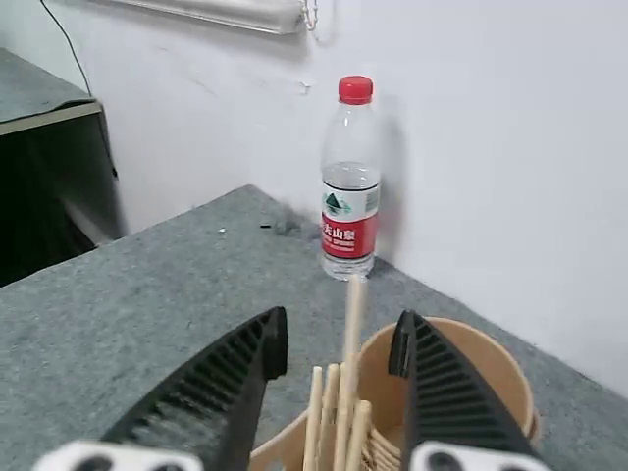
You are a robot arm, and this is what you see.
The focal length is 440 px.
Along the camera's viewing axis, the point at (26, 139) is 1207 mm out.
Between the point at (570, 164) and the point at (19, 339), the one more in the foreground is the point at (570, 164).
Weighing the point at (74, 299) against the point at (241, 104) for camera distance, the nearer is the point at (74, 299).
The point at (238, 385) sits 95 mm from the camera.
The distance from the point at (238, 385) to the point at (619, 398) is 414 mm.
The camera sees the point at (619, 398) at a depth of 380 mm.
